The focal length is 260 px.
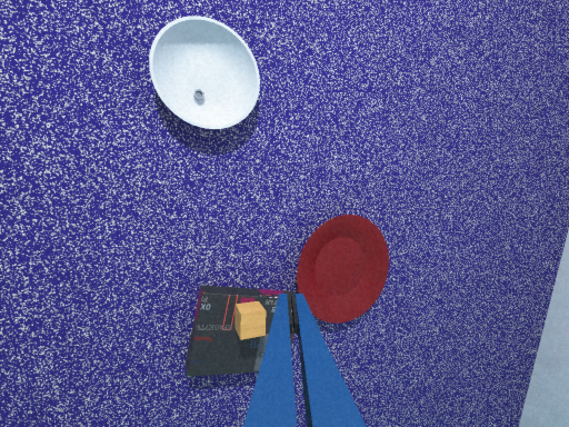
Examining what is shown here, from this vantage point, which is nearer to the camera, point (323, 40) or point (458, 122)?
point (323, 40)

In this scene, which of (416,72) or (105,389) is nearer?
(105,389)

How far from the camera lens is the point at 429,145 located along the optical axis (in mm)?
422

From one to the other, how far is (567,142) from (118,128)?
0.849m

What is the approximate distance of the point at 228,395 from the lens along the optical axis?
1.074 ft

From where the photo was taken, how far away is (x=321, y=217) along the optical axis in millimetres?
357

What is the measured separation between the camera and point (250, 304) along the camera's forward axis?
0.294 m

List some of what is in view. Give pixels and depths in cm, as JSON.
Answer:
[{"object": "box", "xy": [221, 333], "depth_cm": 29.0}, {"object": "block", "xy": [250, 320], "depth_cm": 27.3}, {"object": "plate", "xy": [342, 268], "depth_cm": 37.3}, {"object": "bowl", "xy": [207, 69], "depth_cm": 28.2}]

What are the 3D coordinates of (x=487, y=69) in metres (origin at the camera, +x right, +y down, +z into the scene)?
(0.352, -0.250, 0.460)

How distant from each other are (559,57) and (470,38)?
277mm

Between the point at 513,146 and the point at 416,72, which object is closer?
the point at 416,72

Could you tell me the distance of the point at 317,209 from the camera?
0.353 metres

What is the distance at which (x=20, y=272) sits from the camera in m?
0.240

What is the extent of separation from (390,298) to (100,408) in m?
0.392

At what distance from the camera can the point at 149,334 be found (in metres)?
0.286

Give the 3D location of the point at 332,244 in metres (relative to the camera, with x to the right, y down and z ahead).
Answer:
(0.066, 0.042, 0.363)

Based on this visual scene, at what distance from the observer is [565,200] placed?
59.8cm

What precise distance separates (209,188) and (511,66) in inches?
23.05
